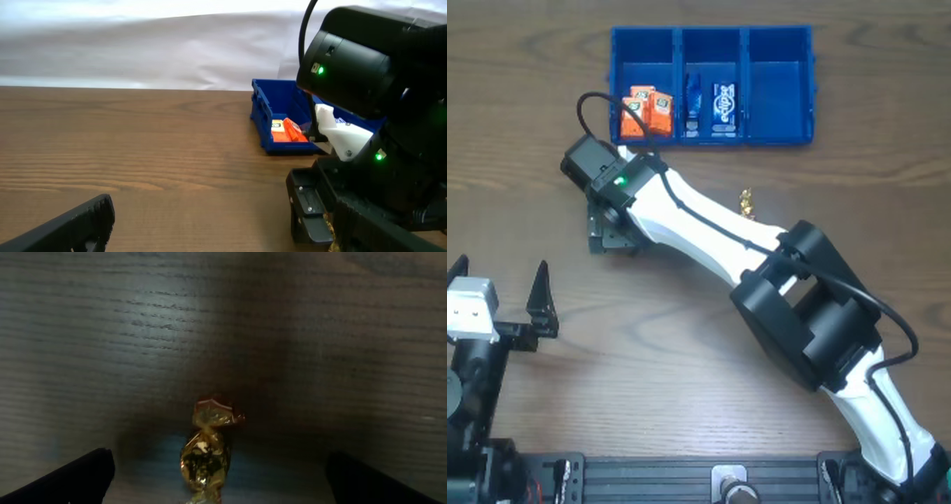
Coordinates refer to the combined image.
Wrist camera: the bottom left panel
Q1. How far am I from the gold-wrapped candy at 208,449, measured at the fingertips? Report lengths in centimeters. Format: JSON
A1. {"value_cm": 1.2}

